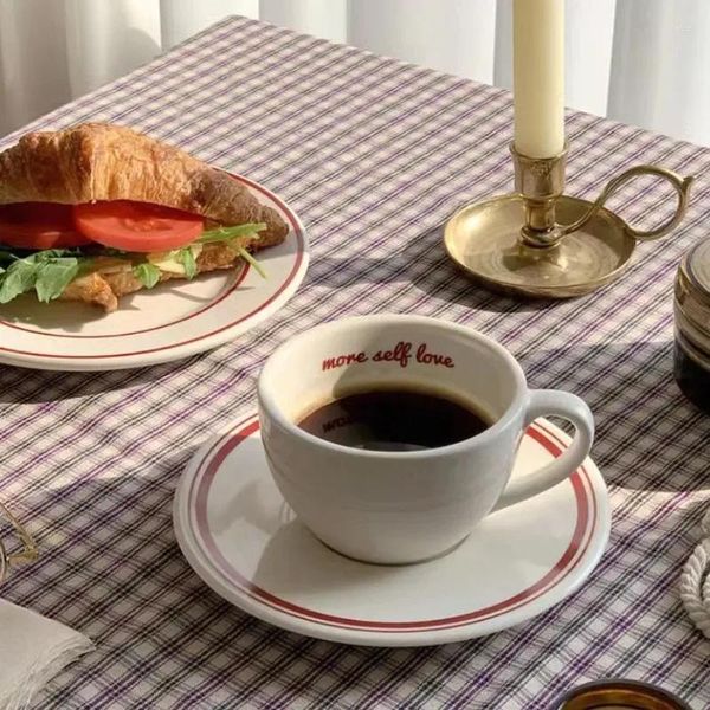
Please tell me how long the brass candle holder @ (550, 233) is.
around 11.4 centimetres
Please tell me how long the white saucer @ (376, 594) is.
around 15.7 centimetres
Please tell me how long the tomato slice @ (137, 225) is.
around 5.8 centimetres
I'm curious how wide the white ceramic coffee cup @ (405, 481) is.
9.1 centimetres or so.
What distance is the brass candle holder @ (550, 233) from the camera at?
Roughly 113.2 centimetres.
